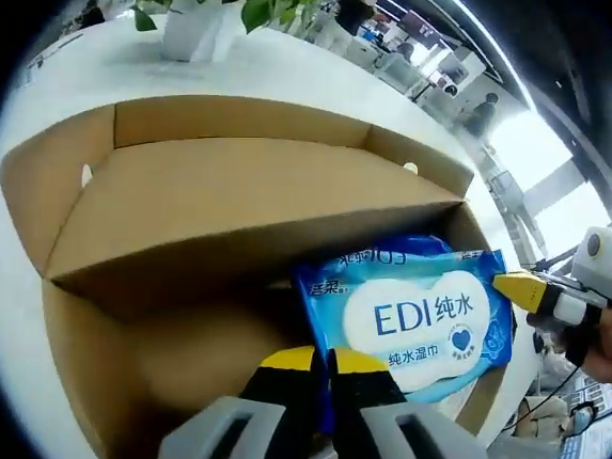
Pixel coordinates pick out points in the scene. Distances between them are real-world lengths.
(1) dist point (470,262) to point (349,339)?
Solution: It's about 11.1 cm.
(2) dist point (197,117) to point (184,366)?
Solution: It's about 18.5 cm.
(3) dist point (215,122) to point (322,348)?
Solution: It's about 19.0 cm.
